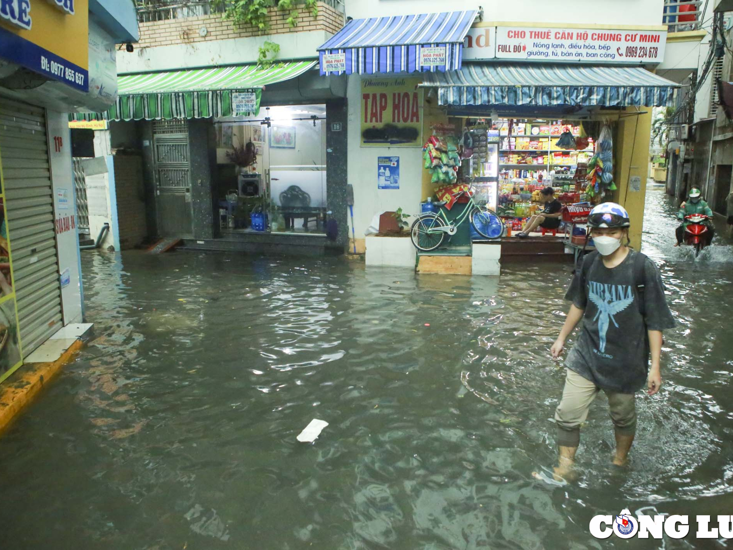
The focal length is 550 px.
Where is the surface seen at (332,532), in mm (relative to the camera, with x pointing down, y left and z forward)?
(1498, 196, 3197)

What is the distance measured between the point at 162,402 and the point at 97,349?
1910 millimetres

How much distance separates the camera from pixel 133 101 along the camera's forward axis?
35.9 ft

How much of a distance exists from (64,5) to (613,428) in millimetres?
5472

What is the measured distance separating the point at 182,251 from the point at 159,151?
2.70m

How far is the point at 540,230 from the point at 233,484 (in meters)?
9.86

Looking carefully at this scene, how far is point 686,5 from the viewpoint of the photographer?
11.1 metres

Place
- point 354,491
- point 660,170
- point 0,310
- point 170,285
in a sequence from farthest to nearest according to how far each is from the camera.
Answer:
1. point 660,170
2. point 170,285
3. point 0,310
4. point 354,491

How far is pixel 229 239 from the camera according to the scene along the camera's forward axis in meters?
13.6

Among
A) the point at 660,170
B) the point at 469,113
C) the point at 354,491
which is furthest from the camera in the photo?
the point at 660,170

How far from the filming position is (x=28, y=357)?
565cm

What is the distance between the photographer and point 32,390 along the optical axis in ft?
16.6

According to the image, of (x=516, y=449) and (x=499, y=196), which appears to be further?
(x=499, y=196)

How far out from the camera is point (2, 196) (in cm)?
514

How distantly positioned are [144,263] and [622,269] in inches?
411

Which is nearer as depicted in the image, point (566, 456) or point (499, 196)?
point (566, 456)

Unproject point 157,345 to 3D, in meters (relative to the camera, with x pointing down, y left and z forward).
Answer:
(0.81, 2.42, 6.43)

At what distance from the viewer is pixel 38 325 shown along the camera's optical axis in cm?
596

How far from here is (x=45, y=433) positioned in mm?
4421

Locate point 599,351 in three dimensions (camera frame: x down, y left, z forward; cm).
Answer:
(50, -154, 356)

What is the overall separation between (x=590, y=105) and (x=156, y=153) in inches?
406

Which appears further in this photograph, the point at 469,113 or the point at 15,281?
the point at 469,113

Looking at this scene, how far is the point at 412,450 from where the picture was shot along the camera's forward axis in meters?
4.04
